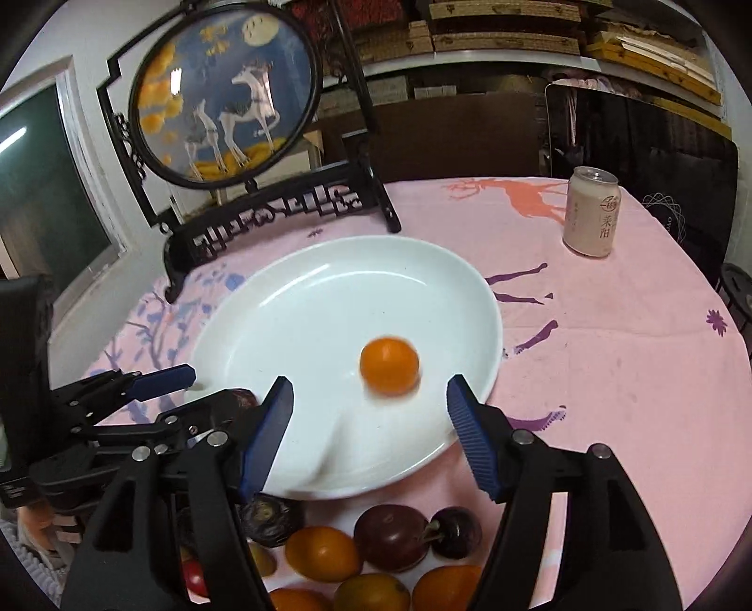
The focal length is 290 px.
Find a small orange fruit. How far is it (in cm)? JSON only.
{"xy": [389, 364], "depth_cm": 17.3}
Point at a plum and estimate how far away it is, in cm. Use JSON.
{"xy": [390, 536], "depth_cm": 10.2}
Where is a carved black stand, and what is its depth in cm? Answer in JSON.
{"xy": [282, 207], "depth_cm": 41.7}
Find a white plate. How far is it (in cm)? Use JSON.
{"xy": [306, 320], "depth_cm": 26.9}
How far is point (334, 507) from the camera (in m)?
0.143
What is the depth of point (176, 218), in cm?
39.2
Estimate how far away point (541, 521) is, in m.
0.043
